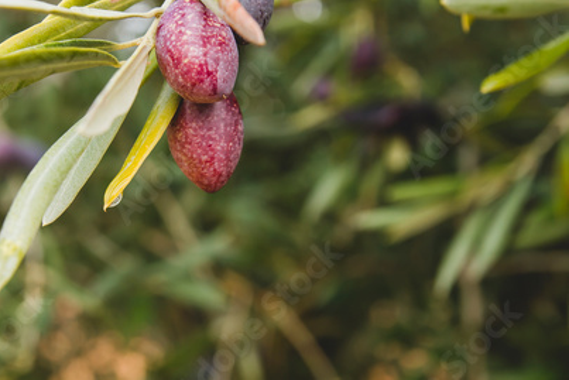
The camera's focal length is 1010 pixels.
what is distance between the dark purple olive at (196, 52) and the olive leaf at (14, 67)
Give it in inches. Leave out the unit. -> 1.5
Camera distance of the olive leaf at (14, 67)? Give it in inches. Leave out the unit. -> 8.3
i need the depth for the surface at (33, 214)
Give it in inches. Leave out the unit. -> 8.7
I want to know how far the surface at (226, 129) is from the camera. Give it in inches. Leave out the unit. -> 9.1
